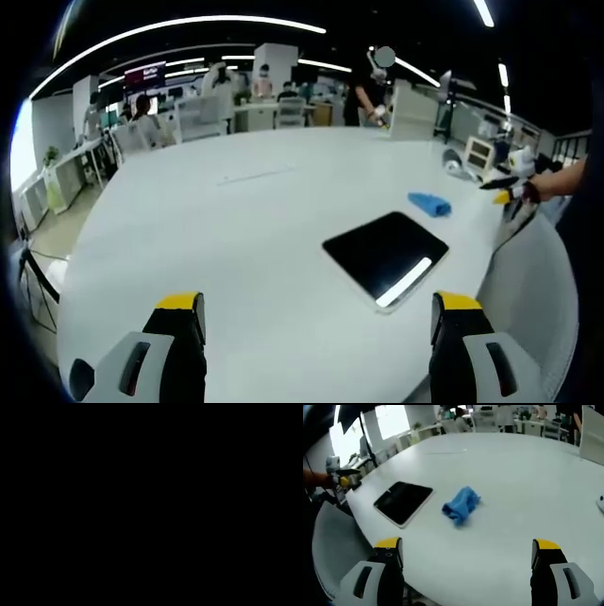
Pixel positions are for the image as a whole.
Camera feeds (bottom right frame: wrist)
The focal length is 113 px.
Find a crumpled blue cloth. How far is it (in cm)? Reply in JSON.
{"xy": [461, 504], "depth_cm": 25.1}
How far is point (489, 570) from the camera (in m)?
0.15
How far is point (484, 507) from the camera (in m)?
0.27
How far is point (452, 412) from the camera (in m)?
3.55
